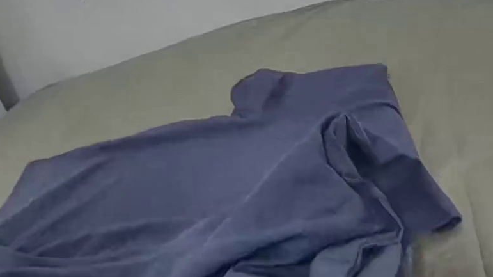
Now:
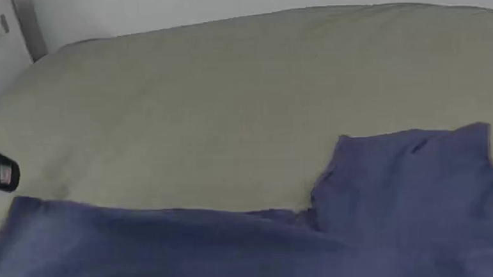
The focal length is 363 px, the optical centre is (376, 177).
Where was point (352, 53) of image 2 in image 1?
[267, 53]
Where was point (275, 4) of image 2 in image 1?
[214, 24]
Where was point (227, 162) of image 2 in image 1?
hidden
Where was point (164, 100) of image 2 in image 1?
[100, 125]
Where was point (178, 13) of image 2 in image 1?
[129, 46]
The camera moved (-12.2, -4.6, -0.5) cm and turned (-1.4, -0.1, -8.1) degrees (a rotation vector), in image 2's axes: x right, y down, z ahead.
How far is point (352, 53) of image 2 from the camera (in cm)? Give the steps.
Match in image 1: (267, 53)
Lens distortion: too large to triangulate
Estimated depth ≈ 62.3 cm
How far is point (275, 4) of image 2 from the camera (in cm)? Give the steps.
Match in image 1: (214, 24)
Lens distortion: too large to triangulate
Estimated depth ≈ 97.2 cm
